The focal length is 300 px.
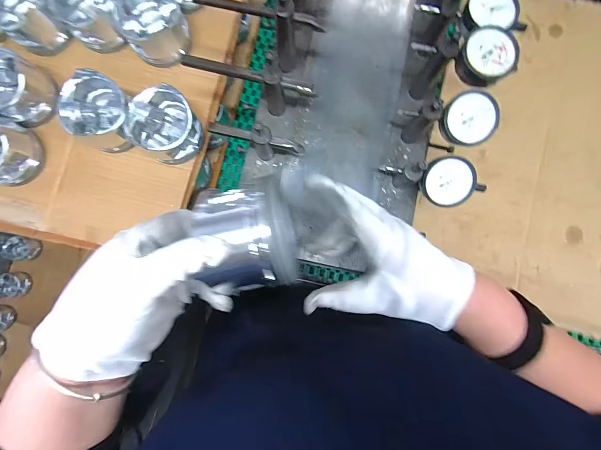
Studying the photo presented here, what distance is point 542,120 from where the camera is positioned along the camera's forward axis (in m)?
0.55

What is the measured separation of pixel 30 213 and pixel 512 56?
633 mm

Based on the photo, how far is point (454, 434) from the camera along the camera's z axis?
21.0 centimetres

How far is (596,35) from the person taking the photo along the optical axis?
1.856 feet

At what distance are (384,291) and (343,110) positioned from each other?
0.24 m

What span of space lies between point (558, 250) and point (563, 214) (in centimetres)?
6.4

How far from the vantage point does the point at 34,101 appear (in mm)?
411

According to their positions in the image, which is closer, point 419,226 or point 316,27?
point 316,27

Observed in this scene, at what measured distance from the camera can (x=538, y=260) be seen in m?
0.52

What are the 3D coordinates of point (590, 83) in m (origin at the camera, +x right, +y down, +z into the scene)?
(0.557, -0.271, 0.571)

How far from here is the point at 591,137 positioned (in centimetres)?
55.3

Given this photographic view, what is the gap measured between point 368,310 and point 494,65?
0.892 ft

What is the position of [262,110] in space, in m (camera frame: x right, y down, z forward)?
(-0.049, -0.147, 0.382)

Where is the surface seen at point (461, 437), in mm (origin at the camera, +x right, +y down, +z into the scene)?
(112, 148, 208)

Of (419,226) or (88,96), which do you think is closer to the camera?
(88,96)

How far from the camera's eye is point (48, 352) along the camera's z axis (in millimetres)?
175

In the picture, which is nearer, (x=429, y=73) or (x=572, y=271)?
(x=429, y=73)

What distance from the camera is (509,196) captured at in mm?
529

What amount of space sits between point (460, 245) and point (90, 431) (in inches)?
20.96

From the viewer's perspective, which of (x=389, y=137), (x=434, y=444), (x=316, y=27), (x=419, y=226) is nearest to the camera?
(x=434, y=444)

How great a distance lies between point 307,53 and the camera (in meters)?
0.39

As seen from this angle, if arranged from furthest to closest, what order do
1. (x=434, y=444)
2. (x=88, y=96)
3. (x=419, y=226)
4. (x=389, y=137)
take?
1. (x=419, y=226)
2. (x=88, y=96)
3. (x=389, y=137)
4. (x=434, y=444)

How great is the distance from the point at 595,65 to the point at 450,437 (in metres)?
0.74
